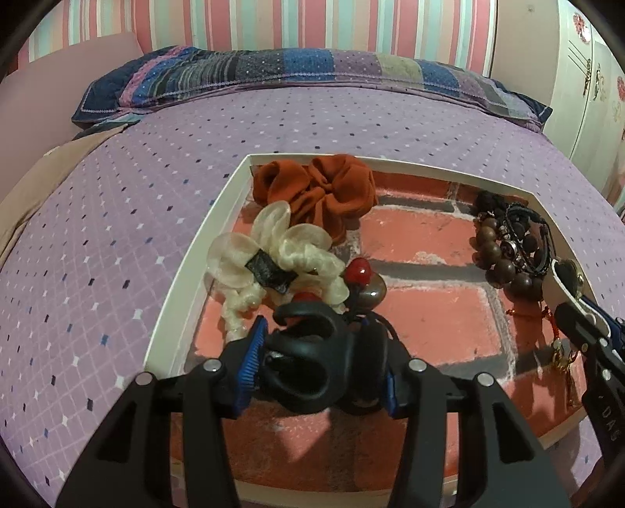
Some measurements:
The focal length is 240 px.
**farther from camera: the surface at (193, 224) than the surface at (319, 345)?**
yes

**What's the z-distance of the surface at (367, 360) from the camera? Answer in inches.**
3.4

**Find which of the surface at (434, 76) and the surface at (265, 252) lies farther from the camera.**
surface at (434, 76)

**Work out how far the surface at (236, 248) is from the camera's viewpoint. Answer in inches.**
4.7

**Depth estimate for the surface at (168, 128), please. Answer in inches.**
15.6

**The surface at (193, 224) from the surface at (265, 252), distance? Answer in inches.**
4.4

